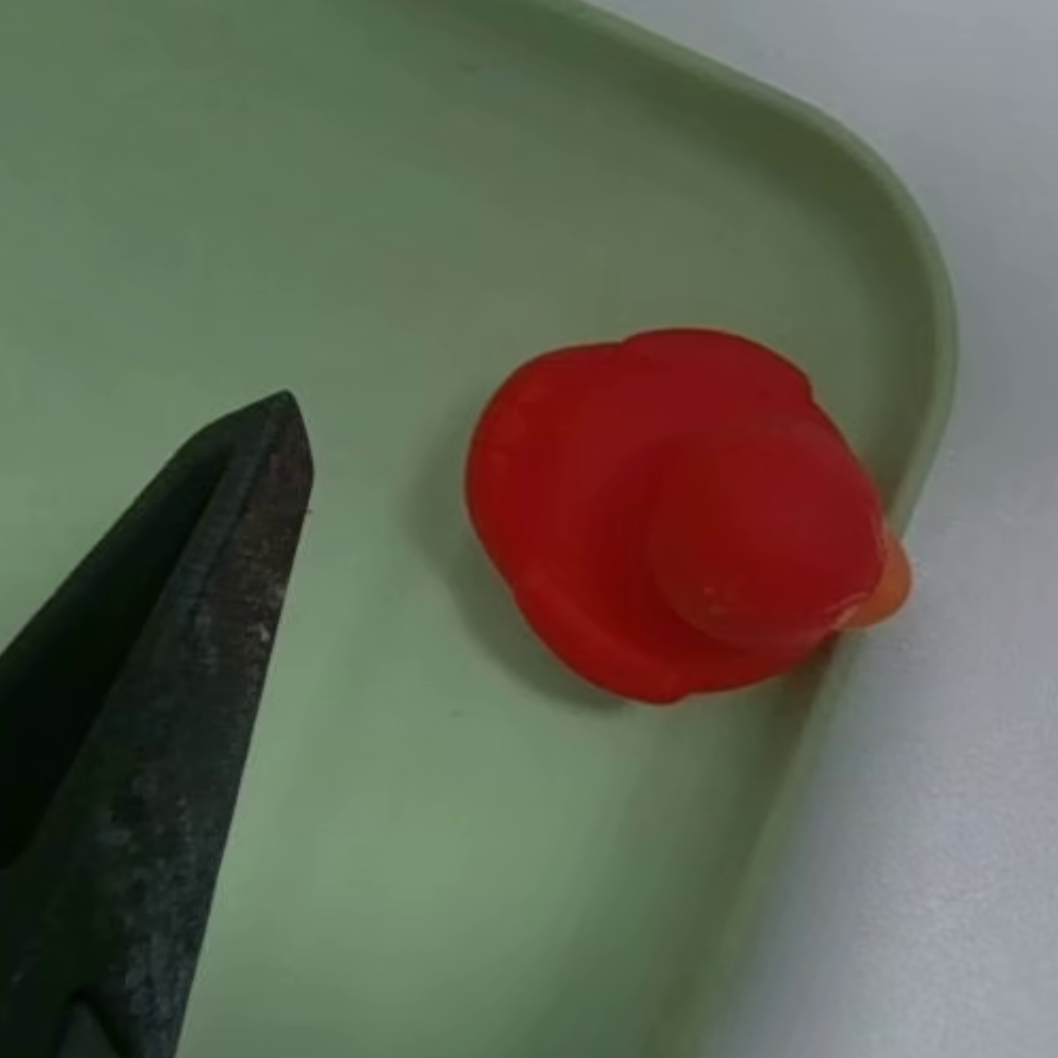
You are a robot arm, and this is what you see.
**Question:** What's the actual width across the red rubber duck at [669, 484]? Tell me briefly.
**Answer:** I'd put it at 1.7 inches.

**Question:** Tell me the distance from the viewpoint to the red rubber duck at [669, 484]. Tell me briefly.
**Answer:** The red rubber duck at [669, 484] sits about 6.1 inches away.

